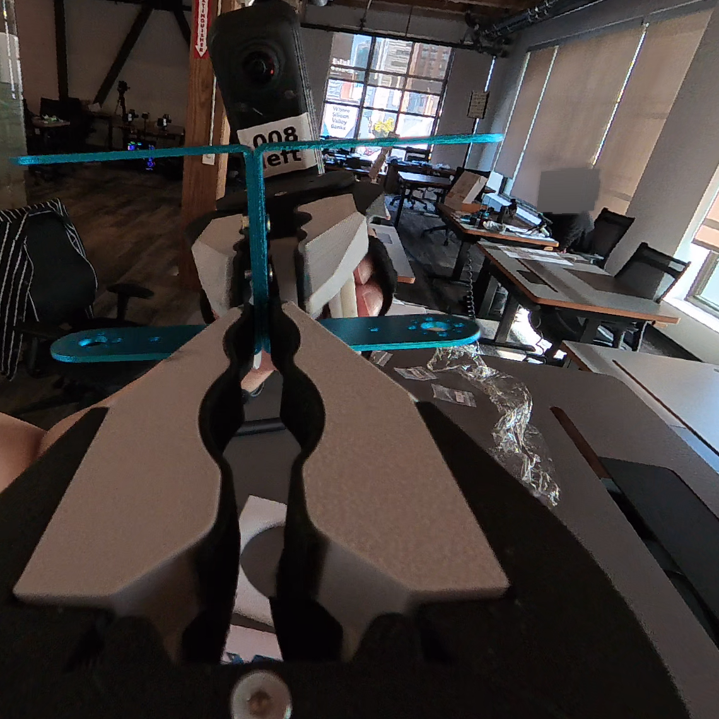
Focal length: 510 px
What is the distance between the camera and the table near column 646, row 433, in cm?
82.4
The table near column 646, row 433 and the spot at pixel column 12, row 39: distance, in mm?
4327
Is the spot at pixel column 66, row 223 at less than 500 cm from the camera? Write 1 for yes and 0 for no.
1
